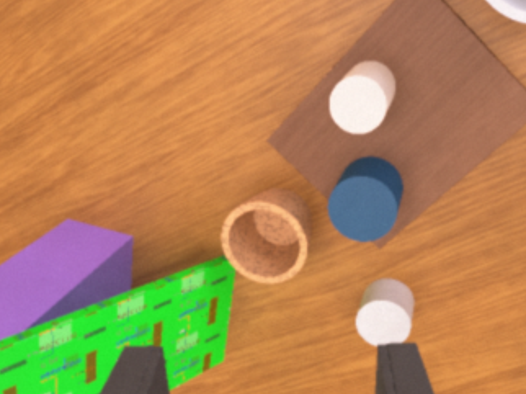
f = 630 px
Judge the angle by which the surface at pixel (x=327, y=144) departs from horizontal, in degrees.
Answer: 0
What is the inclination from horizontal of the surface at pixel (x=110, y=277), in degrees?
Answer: 90
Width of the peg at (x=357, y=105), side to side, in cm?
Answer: 3.0
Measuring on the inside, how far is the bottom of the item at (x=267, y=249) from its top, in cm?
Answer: 3.9
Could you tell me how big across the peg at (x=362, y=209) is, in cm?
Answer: 4.1
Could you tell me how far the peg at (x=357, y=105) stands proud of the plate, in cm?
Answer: 4.9
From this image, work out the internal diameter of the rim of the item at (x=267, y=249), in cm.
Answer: 4.7
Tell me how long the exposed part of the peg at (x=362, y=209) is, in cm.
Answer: 3.9
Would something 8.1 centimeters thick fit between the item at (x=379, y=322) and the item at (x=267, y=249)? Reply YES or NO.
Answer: NO.
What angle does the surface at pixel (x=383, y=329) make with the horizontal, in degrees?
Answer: 0
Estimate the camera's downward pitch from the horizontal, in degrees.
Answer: 63
